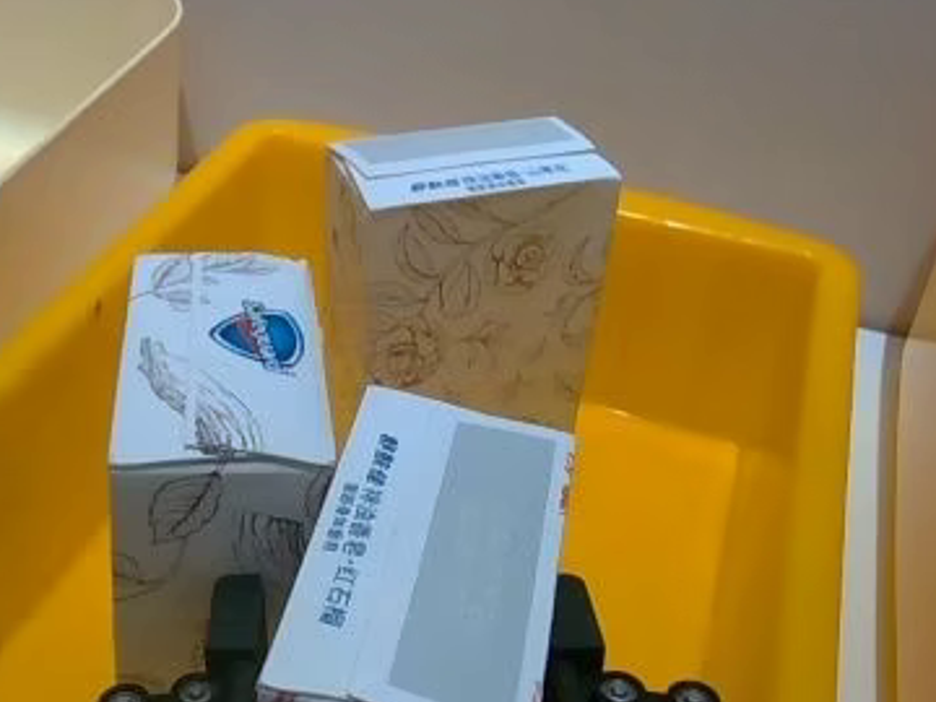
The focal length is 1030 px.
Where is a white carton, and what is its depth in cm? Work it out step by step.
Position in the image: (222, 448)
Opposite edges: (110, 471), (328, 471)
Size in pixels = 328 − 110 = 218 px
Real size ≈ 3.4 cm
Distance from the camera = focal length × real size / size in pixels = 1030 × 3.4 / 218 = 16.1 cm
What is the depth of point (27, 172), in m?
0.280
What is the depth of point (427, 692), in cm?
13.9
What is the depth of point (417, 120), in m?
0.386
